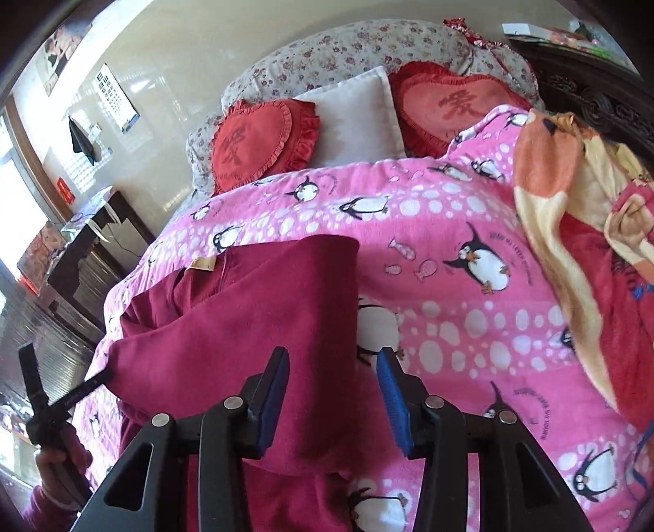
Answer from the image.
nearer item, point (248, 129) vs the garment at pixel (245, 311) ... the garment at pixel (245, 311)
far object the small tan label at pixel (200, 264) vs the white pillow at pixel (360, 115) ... the white pillow
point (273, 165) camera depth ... 56.4 centimetres
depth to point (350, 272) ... 18.6 centimetres
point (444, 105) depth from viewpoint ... 48.0 centimetres
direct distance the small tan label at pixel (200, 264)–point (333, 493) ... 26.9 centimetres
